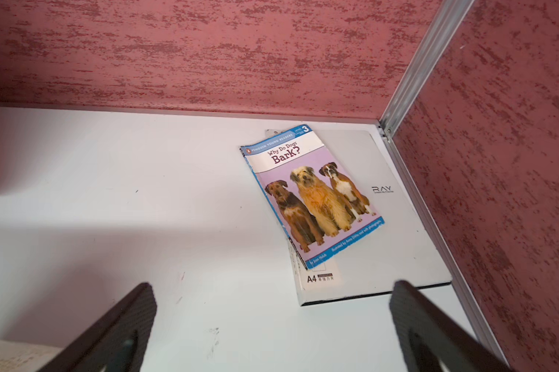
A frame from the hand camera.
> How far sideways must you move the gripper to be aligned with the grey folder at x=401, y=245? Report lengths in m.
0.208 metres right
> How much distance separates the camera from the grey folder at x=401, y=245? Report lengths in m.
0.393 metres
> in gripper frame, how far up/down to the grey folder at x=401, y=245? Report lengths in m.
0.207 metres down
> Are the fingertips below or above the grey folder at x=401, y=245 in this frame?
below
